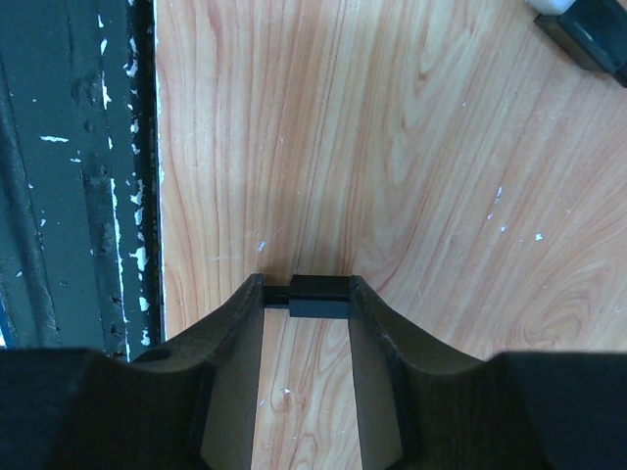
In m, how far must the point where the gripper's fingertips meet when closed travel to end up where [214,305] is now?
0.04

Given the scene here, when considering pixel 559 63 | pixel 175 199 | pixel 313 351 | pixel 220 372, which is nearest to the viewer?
pixel 220 372

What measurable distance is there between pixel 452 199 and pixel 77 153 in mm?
129

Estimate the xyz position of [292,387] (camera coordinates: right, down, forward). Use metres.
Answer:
(-0.009, 0.074, 0.183)

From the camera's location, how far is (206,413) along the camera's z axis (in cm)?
6.7

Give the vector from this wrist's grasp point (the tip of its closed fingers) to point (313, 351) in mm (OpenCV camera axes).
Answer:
(7, 33, 21)

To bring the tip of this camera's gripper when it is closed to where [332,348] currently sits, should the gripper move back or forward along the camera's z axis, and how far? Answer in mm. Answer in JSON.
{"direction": "forward", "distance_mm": 20}

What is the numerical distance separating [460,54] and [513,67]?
1.7cm

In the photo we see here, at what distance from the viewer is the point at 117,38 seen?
0.11 m

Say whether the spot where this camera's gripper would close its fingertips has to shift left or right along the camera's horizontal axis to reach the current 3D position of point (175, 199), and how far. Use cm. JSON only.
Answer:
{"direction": "left", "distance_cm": 4.2}

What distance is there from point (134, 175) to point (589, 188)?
157mm

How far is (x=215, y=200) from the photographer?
0.14 meters

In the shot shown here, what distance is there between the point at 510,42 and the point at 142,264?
0.485 ft

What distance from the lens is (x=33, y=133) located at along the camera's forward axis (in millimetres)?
125

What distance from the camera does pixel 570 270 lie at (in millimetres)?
147

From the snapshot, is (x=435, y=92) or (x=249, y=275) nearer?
(x=435, y=92)

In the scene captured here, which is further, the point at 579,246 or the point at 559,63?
the point at 579,246

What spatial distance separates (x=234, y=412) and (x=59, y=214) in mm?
102

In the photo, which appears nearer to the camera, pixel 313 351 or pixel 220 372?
pixel 220 372

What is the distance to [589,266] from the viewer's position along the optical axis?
14.6cm

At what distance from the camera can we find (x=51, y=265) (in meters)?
0.15

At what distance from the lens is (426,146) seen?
0.12 metres

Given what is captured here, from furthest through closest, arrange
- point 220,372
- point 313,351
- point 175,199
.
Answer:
point 313,351 → point 175,199 → point 220,372

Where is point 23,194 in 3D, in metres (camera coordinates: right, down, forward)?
(-0.104, -0.014, 0.137)

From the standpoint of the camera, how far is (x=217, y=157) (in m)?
0.13

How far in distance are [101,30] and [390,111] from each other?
0.09 metres

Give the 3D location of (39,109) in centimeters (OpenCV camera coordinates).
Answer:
(-8.7, -4.0, 12.1)
